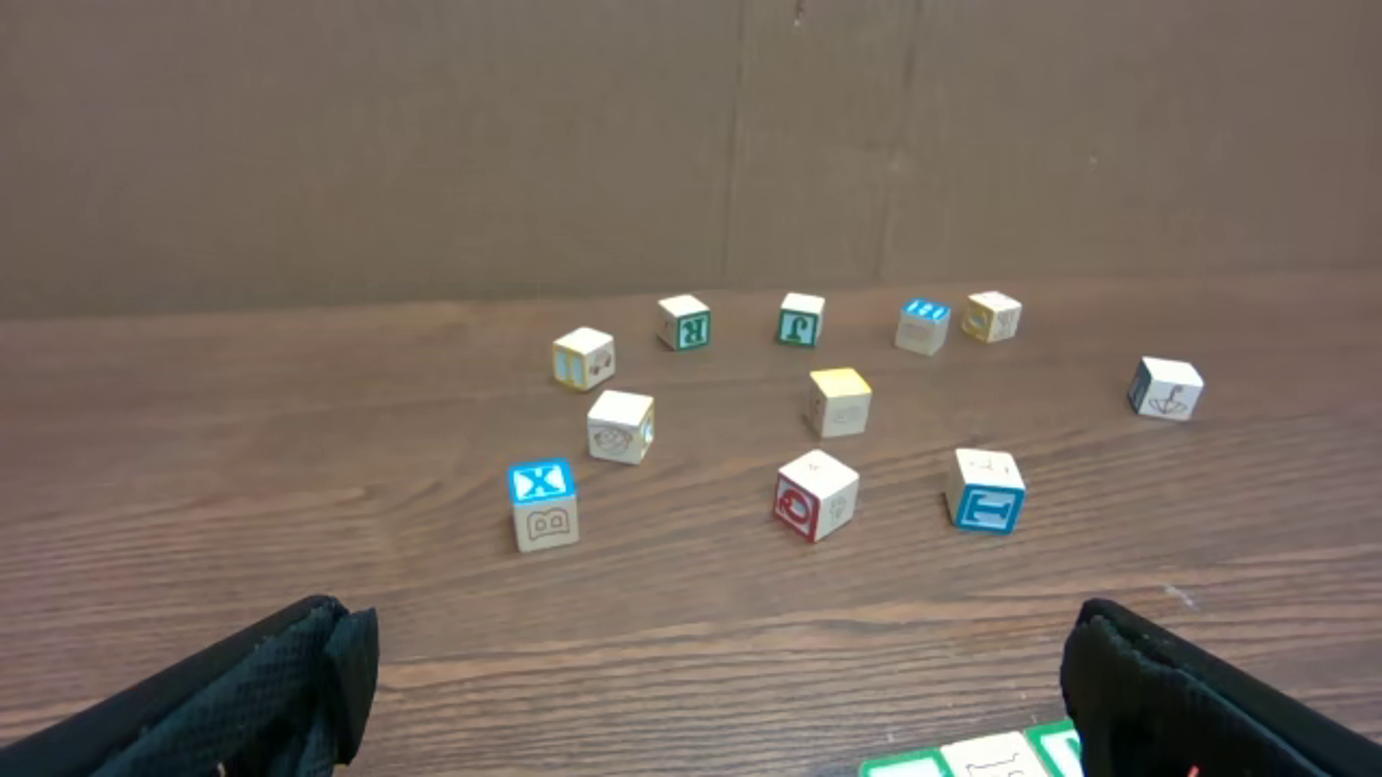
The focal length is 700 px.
the pale block at x=620, y=413 real width: 36 mm.
